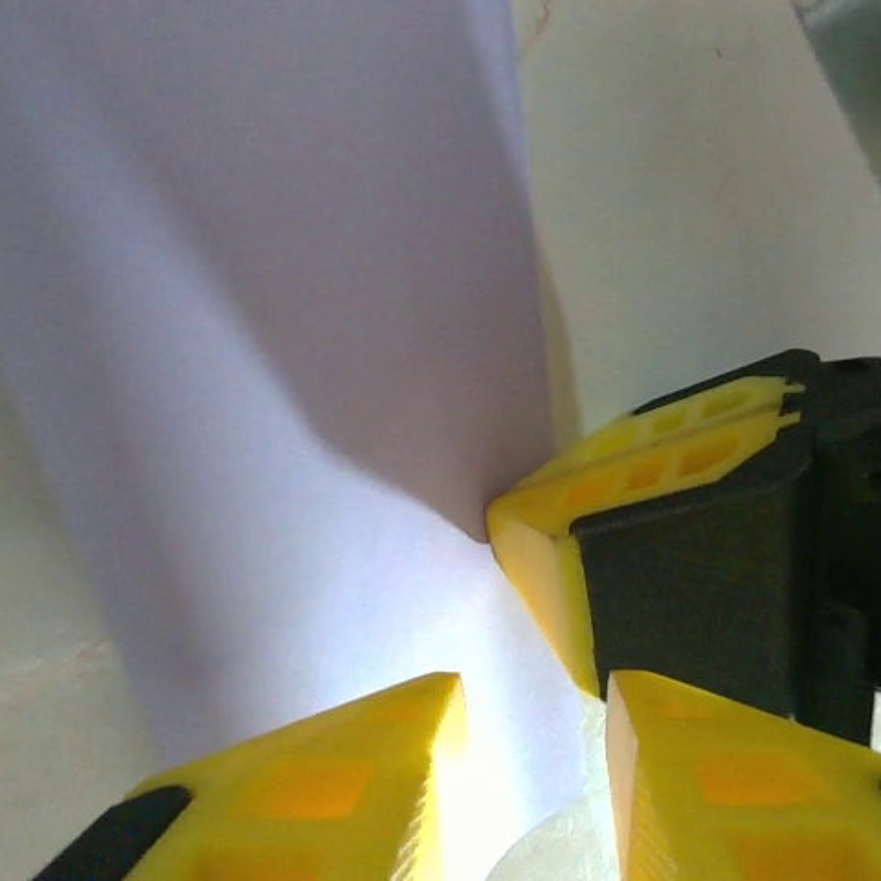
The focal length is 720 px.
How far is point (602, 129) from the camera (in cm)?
14.0
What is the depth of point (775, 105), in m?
0.162
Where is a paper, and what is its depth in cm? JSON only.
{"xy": [208, 366], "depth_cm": 11.3}
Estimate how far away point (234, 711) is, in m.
0.134
